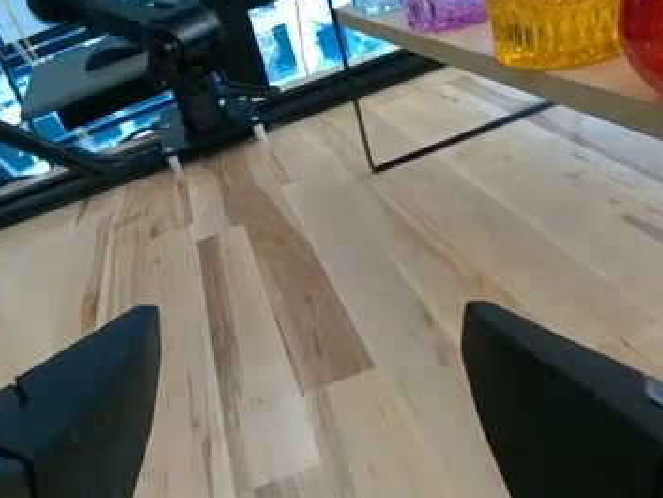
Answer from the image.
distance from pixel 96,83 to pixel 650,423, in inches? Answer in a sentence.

Pixel 650,423 lies at a distance from pixel 96,83 of about 42.9 inches.

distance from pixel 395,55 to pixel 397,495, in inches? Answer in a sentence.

Pixel 397,495 lies at a distance from pixel 395,55 of about 24.6 inches.

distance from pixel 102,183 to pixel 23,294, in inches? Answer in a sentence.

Pixel 23,294 lies at a distance from pixel 102,183 of about 8.6 inches.

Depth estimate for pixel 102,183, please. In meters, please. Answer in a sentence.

The z-distance from the camera to pixel 102,183 is 0.710 meters.

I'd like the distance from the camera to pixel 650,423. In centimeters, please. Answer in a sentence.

The depth of pixel 650,423 is 6.9 centimeters.

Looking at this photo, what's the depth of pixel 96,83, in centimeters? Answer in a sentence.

Relative to the camera, pixel 96,83 sits at a depth of 101.4 centimeters.

